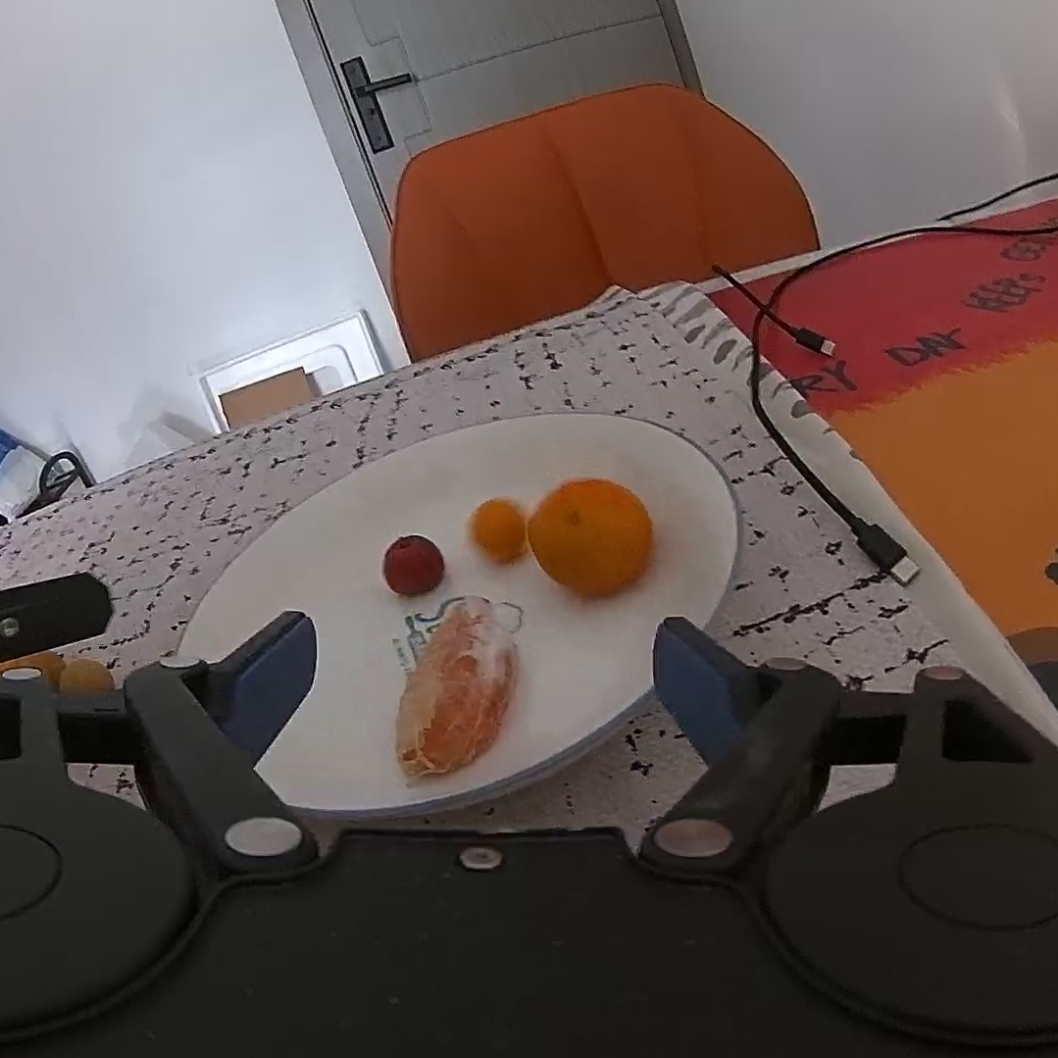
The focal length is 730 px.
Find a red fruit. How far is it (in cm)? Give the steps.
Position in the image: (413, 564)
Edges: (384, 580), (441, 552)
Apparent span = √((441 - 384)² + (580 - 552)²) = 64 px
Real span ≈ 2.5 cm
Depth = focal length · real span / apparent span = 730 · 2.5 / 64 = 28.5 cm
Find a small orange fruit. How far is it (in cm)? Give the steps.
Position in the image: (593, 532)
Edges: (550, 493), (637, 580)
Apparent span = √((637 - 550)² + (580 - 493)²) = 123 px
Real span ≈ 4.3 cm
Depth = focal length · real span / apparent span = 730 · 4.3 / 123 = 25.5 cm
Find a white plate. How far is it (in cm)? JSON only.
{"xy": [315, 564], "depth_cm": 31.2}
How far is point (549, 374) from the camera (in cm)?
45.8
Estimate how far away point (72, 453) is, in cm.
187.1
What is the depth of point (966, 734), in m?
0.071
